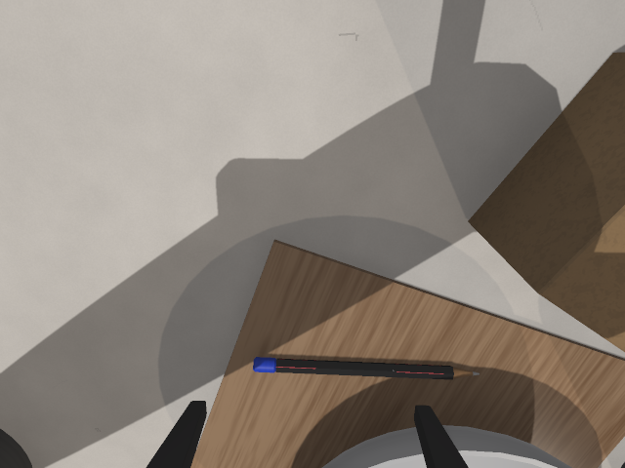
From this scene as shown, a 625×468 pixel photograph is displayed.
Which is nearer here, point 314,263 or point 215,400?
point 314,263

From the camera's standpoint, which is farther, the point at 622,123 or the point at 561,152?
the point at 561,152

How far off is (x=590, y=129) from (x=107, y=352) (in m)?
0.25

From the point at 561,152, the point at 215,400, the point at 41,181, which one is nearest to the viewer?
the point at 561,152

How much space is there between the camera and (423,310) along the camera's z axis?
0.22 metres

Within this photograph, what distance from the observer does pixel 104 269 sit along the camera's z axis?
0.708ft

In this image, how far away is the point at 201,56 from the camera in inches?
7.04

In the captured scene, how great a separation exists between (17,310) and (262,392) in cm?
13.7

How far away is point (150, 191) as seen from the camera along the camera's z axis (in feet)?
0.66

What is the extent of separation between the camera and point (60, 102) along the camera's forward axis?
18.6cm

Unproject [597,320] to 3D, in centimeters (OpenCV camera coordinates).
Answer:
(9.6, 2.9, 14.5)

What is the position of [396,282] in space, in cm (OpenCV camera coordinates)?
(4.3, 2.4, 21.7)

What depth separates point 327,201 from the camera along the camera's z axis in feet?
0.66

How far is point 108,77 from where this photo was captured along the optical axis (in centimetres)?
18.2

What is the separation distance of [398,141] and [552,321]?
0.13m

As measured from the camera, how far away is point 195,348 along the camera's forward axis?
0.23 metres

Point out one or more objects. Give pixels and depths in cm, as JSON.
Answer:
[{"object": "pencil", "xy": [358, 369], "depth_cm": 22.7}]

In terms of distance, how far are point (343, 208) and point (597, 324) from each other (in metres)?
0.11
